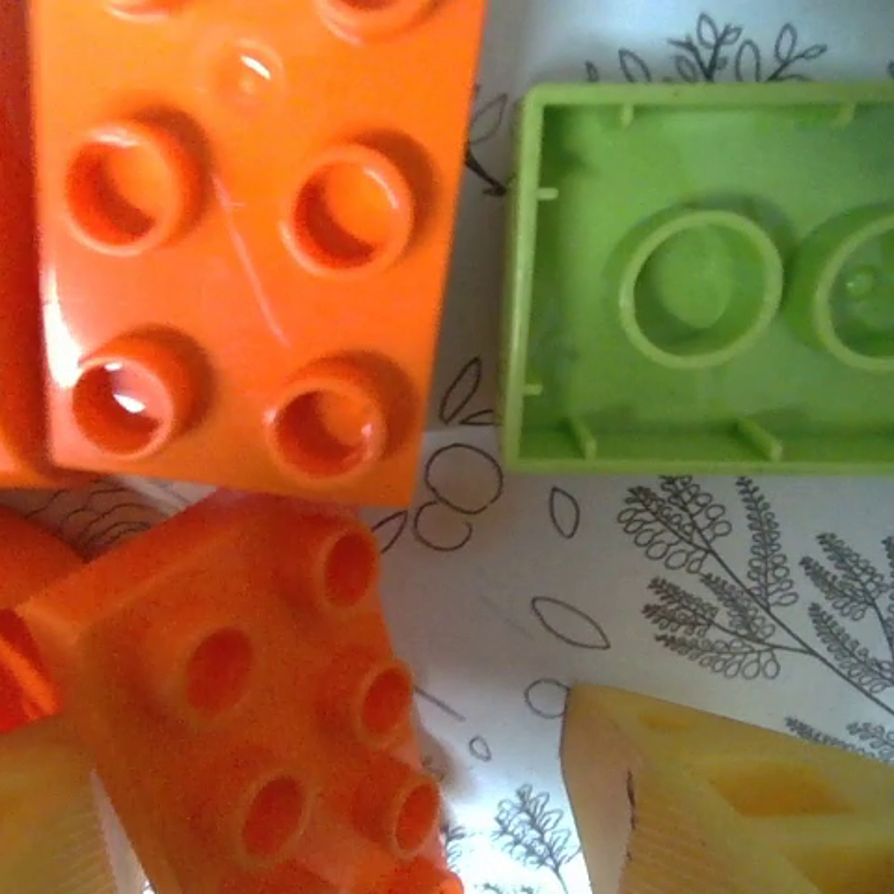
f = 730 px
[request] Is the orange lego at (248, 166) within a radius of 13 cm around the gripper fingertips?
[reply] yes
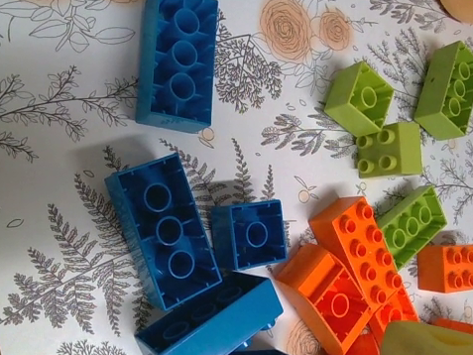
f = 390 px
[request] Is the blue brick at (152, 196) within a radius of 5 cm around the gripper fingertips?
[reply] no
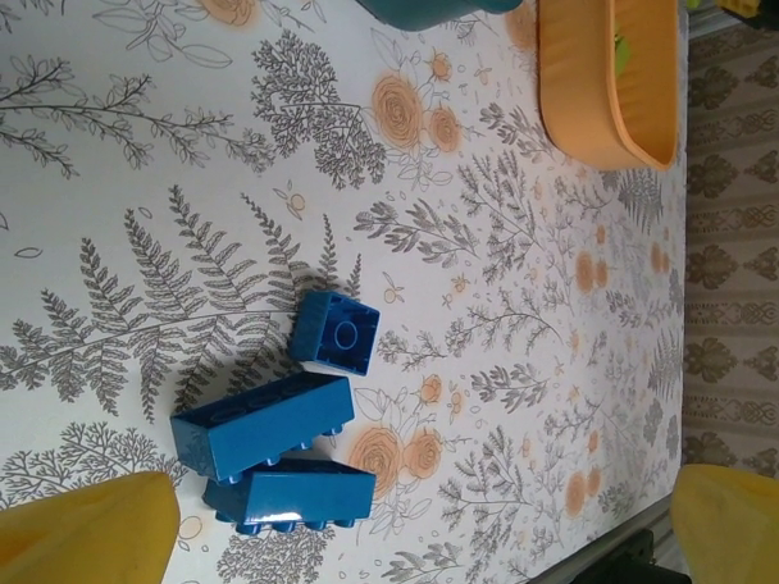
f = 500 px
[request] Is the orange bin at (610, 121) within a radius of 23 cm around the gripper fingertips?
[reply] no
